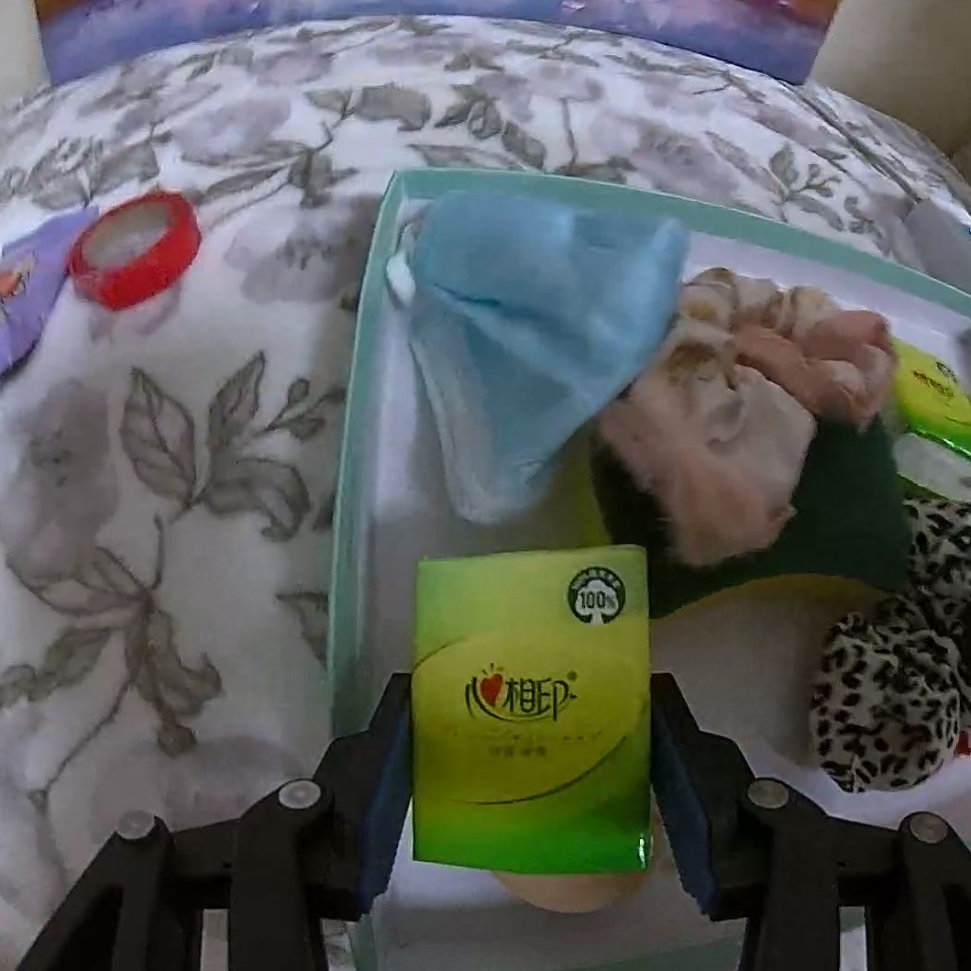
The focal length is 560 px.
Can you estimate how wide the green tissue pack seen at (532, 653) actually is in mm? 45 mm
